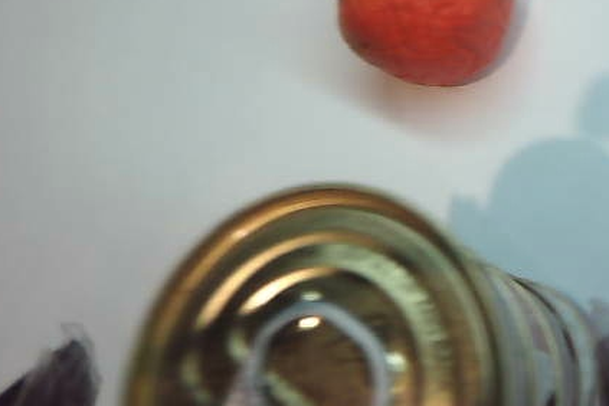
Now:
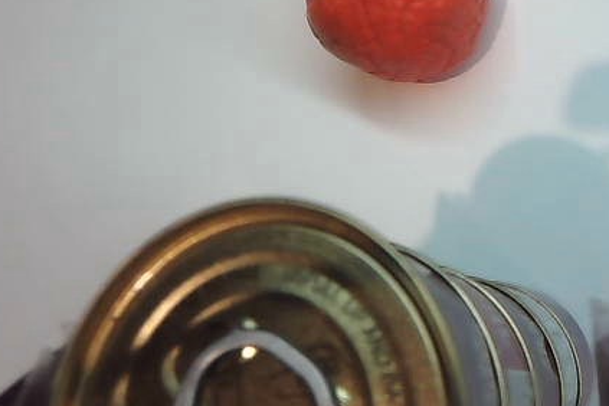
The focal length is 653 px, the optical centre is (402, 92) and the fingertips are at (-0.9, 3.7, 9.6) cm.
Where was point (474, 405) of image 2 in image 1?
[516, 371]
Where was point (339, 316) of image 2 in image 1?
[393, 290]
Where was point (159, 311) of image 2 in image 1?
[228, 284]
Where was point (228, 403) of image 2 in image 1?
[292, 367]
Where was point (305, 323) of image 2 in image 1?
[362, 295]
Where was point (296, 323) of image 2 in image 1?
[354, 296]
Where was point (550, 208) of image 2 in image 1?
[565, 209]
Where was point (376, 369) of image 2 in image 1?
[426, 337]
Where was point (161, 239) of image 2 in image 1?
[232, 220]
